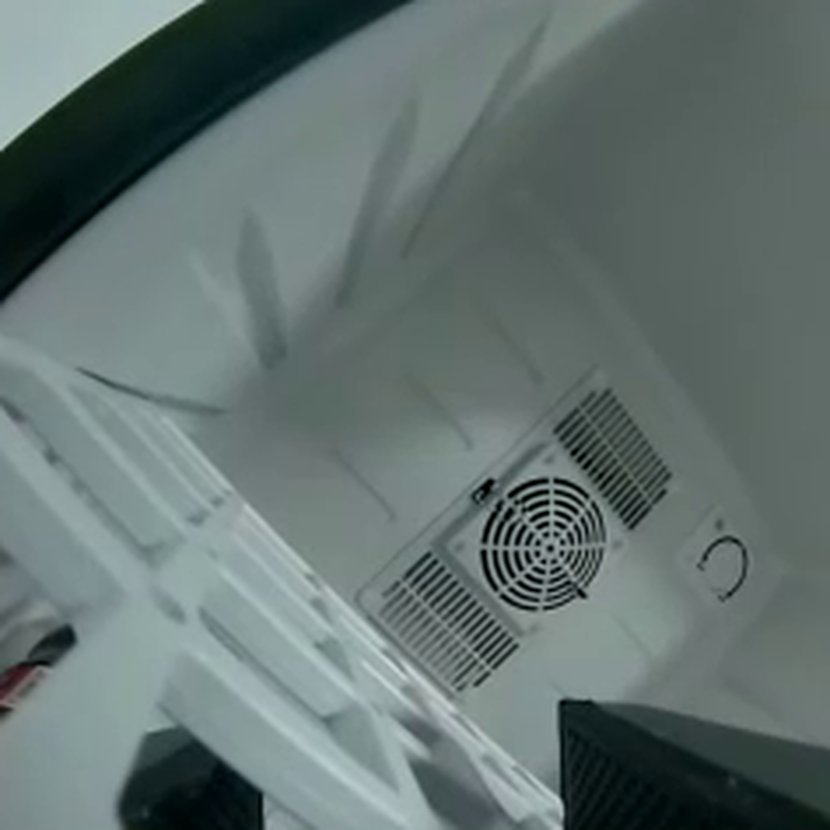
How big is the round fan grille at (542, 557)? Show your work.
True size ≈ 8.2 cm
Opposite edges: (542, 478), (542, 611)
Size in the image = 611 − 478 = 133 px
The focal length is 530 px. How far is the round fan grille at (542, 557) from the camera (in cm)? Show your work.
Distance = focal length × true size ÷ size in the image = 530 × 8.2 ÷ 133 = 32.7 cm
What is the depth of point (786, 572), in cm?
34.0
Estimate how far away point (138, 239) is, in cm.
7.4
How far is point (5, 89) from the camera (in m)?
0.394
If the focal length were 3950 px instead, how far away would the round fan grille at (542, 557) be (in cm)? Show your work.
Distance = focal length × true size ÷ size in the image = 3950 × 8.2 ÷ 133 = 243.5 cm
